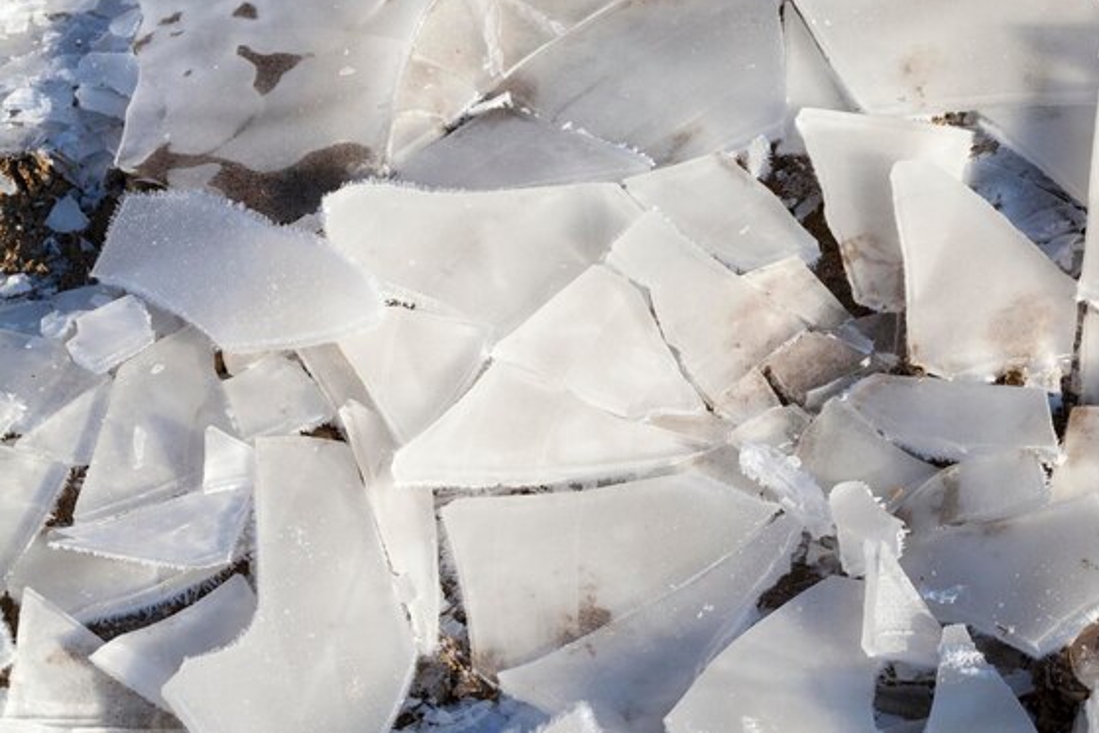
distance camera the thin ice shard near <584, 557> 138.6 centimetres
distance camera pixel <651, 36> 155.8 centimetres
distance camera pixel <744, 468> 139.9 centimetres
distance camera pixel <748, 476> 140.2 centimetres
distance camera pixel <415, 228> 146.1 centimetres
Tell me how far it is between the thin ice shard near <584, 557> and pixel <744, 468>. 11.5 centimetres
